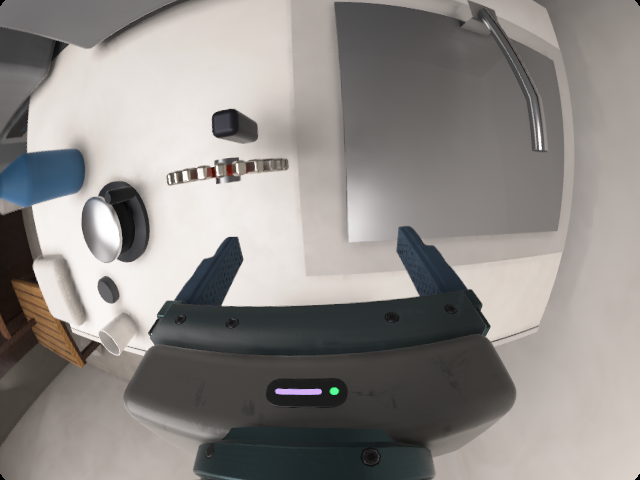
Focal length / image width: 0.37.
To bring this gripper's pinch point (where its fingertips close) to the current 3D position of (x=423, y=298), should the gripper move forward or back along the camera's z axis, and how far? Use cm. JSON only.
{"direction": "back", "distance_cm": 9.0}

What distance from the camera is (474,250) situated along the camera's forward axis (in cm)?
37.9

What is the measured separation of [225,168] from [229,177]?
0.050 meters

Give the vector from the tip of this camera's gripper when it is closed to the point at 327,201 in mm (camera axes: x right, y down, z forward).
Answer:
(13, -61, 193)

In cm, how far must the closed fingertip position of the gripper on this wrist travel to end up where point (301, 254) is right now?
22.7

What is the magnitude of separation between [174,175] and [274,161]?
87 millimetres

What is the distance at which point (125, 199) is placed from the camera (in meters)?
0.307

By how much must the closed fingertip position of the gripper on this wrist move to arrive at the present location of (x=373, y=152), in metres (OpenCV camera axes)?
(0.078, -0.129, 0.159)

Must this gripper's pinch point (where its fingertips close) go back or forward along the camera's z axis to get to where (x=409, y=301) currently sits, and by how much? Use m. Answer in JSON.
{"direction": "back", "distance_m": 0.090}

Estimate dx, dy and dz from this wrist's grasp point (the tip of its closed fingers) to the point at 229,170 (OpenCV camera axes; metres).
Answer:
(-0.083, -0.068, 0.042)

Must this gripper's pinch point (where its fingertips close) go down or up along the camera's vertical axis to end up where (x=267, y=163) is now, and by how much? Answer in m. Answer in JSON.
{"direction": "up", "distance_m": 0.067}

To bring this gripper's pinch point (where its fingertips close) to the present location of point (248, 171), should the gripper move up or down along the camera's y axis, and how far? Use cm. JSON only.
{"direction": "up", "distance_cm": 5.9}

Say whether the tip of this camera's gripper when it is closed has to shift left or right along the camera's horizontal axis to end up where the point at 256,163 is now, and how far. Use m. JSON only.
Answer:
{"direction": "left", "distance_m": 0.049}

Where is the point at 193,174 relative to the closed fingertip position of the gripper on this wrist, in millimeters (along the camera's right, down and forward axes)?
(-101, -55, 5)

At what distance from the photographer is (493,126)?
11.79 inches

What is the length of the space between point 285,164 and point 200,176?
8.4cm

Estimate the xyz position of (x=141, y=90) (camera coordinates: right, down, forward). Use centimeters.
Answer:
(-33.3, -27.8, 29.4)

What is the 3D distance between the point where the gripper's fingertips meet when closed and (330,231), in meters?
0.208

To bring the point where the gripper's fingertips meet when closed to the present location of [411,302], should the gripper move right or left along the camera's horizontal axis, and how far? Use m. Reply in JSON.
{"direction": "right", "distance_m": 0.032}

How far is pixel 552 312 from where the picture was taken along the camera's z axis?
468 millimetres
